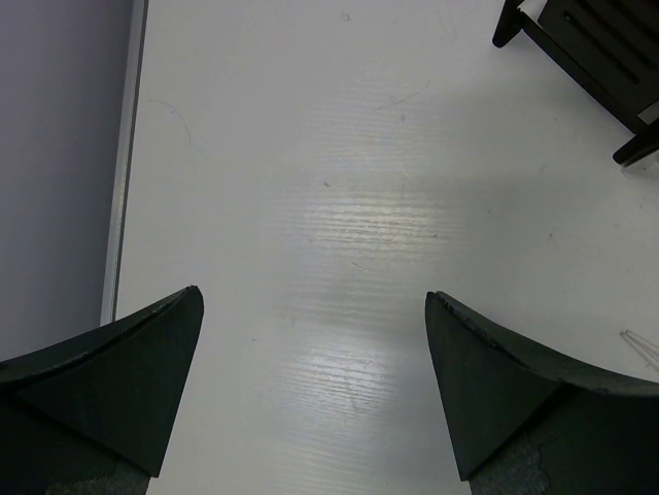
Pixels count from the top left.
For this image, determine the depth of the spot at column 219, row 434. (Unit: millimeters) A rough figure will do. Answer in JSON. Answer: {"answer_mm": 275}
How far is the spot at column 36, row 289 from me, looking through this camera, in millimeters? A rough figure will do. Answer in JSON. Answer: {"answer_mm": 288}
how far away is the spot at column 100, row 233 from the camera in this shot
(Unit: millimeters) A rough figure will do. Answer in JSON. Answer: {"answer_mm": 325}
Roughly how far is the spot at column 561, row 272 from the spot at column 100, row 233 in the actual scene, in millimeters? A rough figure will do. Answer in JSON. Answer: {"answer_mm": 335}
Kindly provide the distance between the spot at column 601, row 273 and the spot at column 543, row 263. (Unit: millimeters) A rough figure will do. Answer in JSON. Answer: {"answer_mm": 32}
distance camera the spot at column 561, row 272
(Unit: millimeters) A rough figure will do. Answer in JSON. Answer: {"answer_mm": 233}
